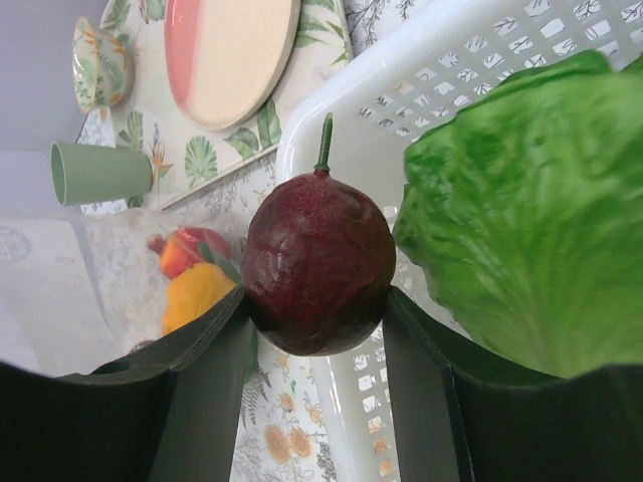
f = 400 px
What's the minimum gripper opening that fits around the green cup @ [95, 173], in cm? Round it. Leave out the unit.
7
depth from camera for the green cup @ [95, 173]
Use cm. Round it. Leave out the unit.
48
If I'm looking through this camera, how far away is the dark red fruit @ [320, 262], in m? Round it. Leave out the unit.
0.12
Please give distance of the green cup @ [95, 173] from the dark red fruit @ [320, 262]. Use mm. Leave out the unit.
459
